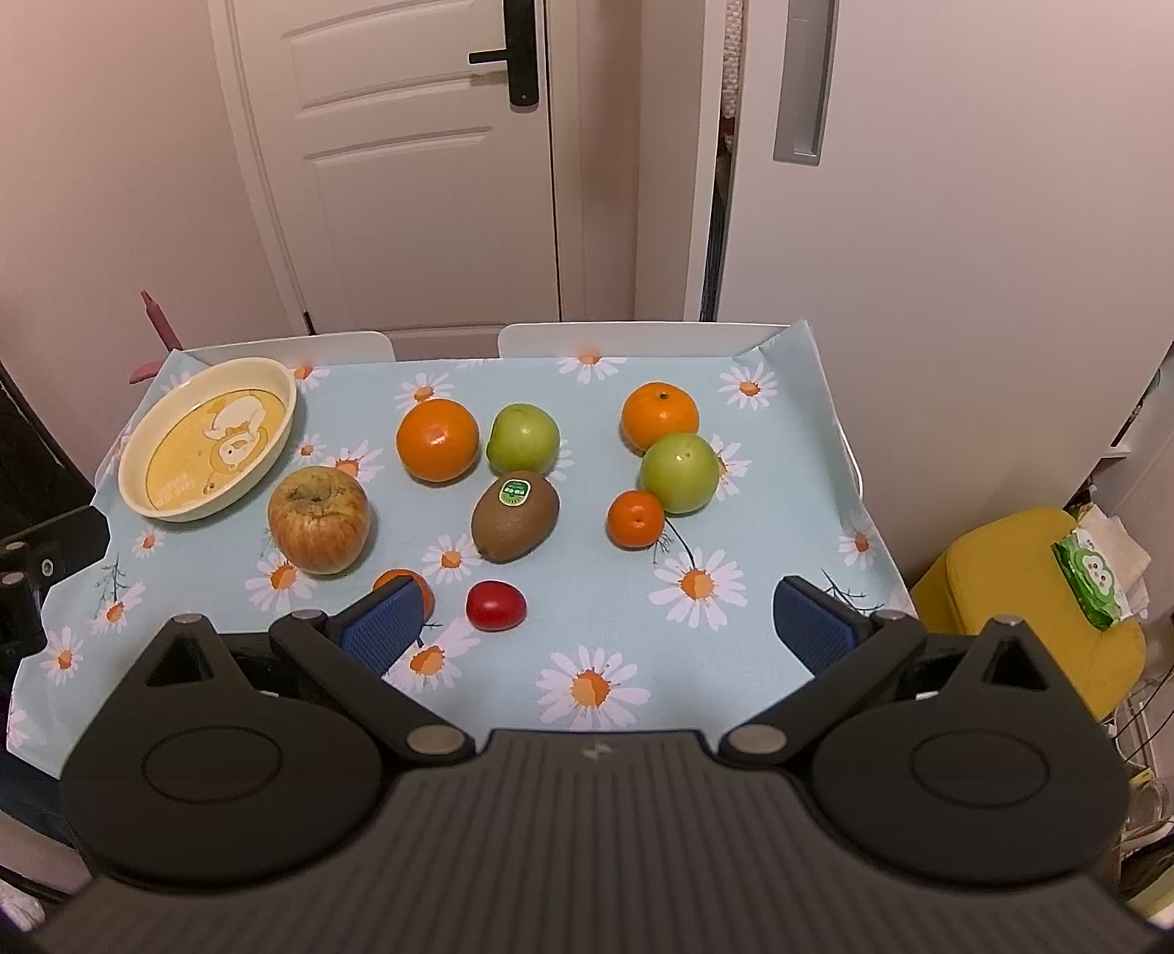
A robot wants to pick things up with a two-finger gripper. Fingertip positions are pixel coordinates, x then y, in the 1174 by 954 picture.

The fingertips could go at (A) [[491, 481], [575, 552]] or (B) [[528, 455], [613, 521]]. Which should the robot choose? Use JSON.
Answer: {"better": "A", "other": "misses"}

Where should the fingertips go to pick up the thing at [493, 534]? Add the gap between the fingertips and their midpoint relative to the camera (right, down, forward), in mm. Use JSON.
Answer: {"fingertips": [[480, 488], [561, 564]], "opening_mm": 86, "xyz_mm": [-51, 49, 363]}

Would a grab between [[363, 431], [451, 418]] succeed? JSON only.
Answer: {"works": false, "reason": "slips"}

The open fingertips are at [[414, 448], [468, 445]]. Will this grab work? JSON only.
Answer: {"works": false, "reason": "too_narrow"}

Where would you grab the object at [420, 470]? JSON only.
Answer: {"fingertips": [[390, 466], [492, 434]]}

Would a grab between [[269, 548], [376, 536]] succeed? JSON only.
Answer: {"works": true}

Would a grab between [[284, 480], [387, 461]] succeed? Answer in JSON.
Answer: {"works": false, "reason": "misses"}

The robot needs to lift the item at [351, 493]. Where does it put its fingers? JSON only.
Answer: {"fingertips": [[271, 560], [376, 489]]}

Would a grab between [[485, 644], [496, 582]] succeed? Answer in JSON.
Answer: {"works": true}

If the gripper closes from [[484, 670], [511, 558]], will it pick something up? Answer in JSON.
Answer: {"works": false, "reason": "blocked"}

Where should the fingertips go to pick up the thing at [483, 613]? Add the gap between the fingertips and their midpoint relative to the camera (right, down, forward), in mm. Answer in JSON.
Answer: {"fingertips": [[455, 627], [540, 598]], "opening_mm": 56, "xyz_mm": [-58, 99, 320]}

